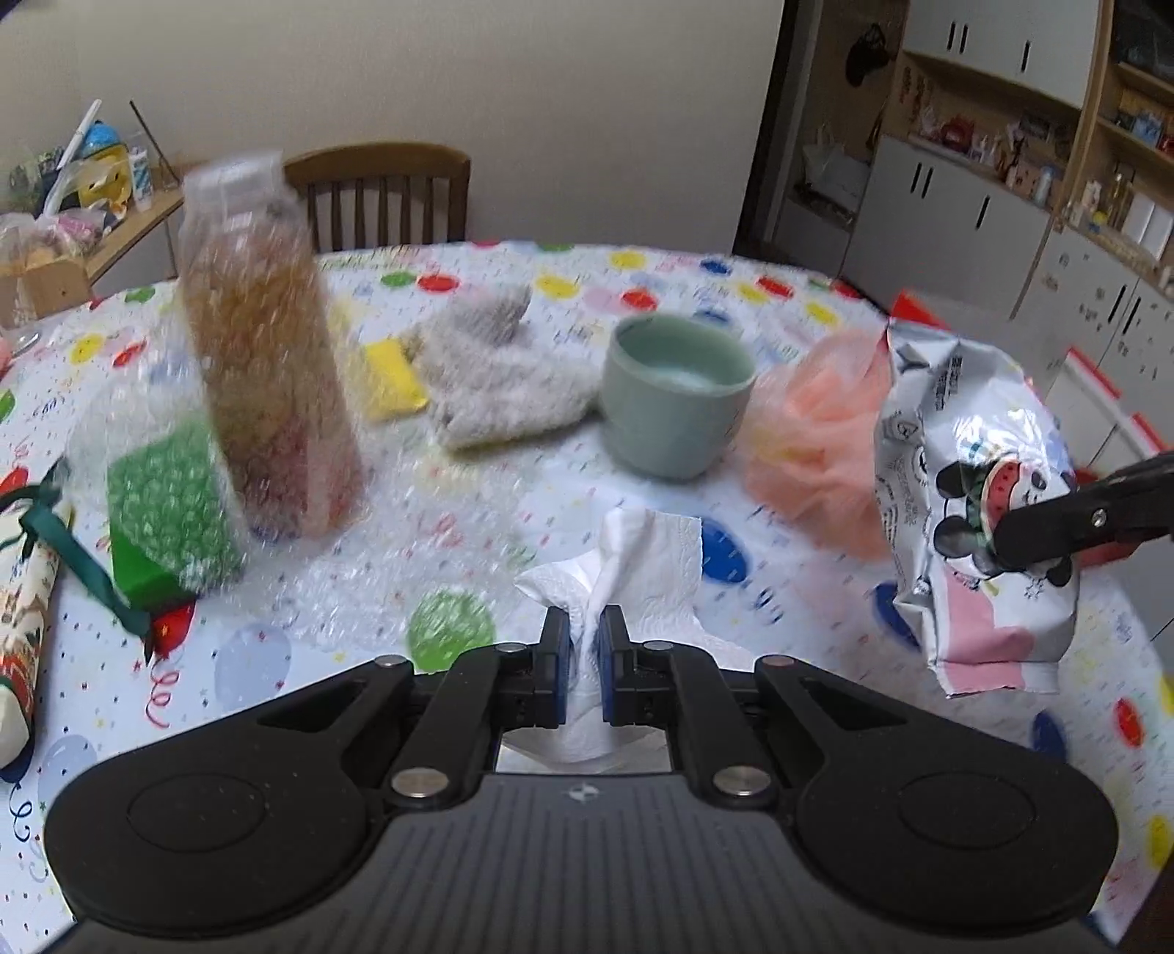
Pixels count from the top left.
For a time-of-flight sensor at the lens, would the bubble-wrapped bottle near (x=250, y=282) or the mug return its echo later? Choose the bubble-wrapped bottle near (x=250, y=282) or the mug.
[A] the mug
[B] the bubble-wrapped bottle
[A]
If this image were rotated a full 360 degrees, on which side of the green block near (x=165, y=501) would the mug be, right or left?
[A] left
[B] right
[B]
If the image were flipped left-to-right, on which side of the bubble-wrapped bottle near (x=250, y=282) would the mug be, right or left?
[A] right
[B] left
[B]
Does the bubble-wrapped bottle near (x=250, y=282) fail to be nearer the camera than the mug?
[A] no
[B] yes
[A]
